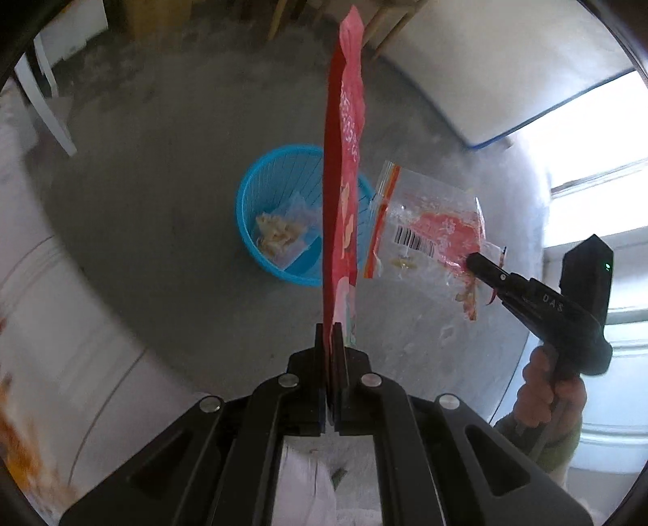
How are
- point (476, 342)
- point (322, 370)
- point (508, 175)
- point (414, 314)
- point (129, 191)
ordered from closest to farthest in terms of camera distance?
point (322, 370), point (129, 191), point (414, 314), point (476, 342), point (508, 175)

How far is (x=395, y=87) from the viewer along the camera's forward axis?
835mm

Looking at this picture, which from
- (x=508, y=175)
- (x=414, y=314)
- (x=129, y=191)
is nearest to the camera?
(x=129, y=191)

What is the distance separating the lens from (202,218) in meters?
0.519

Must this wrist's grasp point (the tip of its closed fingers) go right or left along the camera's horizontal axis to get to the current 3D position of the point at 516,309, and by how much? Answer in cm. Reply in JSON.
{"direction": "right", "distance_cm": 16.8}

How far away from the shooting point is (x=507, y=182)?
3.700 feet

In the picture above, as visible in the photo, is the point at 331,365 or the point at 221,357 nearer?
the point at 331,365

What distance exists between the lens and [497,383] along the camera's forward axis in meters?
0.904

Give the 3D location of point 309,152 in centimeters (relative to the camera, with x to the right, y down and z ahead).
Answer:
(-2.7, -21.4, 40.6)

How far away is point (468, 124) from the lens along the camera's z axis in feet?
2.833

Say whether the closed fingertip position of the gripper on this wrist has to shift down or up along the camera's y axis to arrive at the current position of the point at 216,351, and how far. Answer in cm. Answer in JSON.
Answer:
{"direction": "down", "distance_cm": 14.0}

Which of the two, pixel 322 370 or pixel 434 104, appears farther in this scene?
pixel 434 104

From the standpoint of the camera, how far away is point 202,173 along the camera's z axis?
1.722 ft

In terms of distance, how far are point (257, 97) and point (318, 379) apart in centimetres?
79.3

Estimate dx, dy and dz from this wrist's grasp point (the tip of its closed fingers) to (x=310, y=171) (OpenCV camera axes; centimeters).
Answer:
(-2.7, -22.8, 31.5)

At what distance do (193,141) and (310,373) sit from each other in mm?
669

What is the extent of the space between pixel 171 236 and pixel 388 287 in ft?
1.897

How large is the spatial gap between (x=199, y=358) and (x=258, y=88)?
78.0 centimetres

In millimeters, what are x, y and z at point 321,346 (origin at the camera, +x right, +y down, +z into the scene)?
(-1, 30, 99)

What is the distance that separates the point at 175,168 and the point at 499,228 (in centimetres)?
133.4

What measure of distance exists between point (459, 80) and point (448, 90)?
7.9 centimetres

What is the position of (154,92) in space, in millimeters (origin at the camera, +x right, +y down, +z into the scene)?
(-518, -549, 469)

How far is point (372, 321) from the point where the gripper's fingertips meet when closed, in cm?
55.1

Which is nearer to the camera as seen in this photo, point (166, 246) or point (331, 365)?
point (331, 365)

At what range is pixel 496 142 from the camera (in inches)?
45.65

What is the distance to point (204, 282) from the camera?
0.508 m

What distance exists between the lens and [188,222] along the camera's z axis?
0.504 metres
